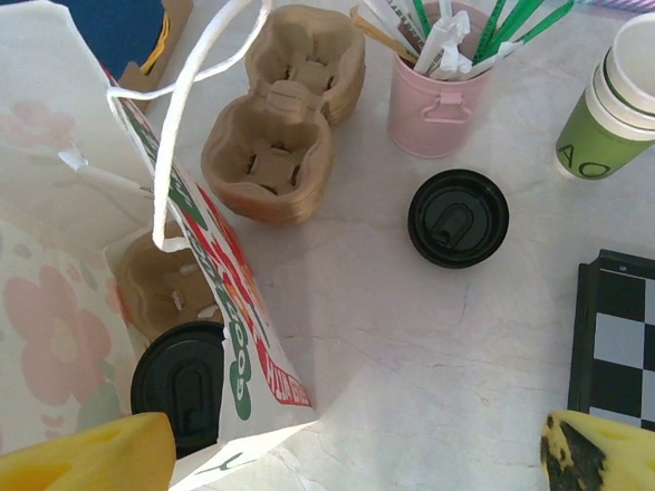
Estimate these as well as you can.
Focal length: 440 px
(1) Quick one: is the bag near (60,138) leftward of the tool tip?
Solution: Yes
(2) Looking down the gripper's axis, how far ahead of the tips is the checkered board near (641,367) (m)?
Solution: Around 0.219 meters
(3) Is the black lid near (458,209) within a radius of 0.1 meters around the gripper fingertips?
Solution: No
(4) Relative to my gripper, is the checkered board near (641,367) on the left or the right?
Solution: Right
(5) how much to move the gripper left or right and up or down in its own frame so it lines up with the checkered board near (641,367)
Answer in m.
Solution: Right by 0.238 meters, down by 0.159 meters
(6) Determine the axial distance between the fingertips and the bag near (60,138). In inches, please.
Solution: Around 7.9 inches
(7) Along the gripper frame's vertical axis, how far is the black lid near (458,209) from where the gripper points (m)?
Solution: Down by 0.061 meters
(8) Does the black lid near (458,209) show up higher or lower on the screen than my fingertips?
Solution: Higher
